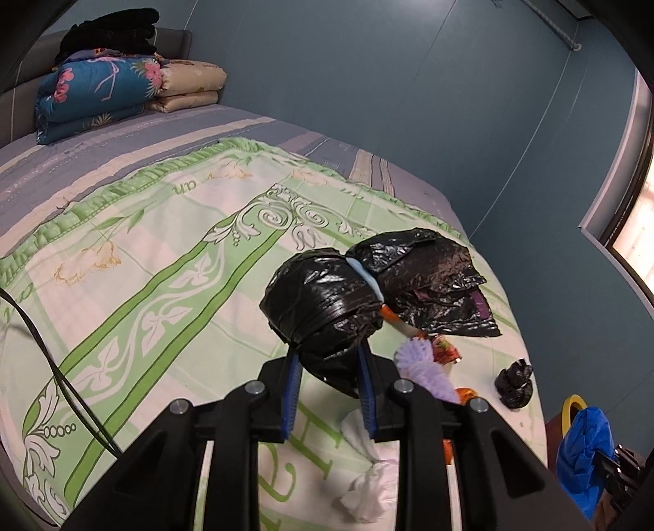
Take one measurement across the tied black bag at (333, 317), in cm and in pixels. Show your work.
True size: about 4.1 cm
Endpoints: (297, 350), (369, 287)
Apparent size = sqrt((369 - 297)^2 + (350 - 287)^2) = 96 px
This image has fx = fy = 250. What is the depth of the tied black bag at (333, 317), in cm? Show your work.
Distance from the camera = focal length * true size / apparent size = 250 * 4.1 / 96 = 10.7 cm
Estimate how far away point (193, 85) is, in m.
0.990
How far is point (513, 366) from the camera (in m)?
0.296
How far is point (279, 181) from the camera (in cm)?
55.7
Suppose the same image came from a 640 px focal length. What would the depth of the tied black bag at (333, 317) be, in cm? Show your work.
Distance from the camera = focal length * true size / apparent size = 640 * 4.1 / 96 = 27.3 cm
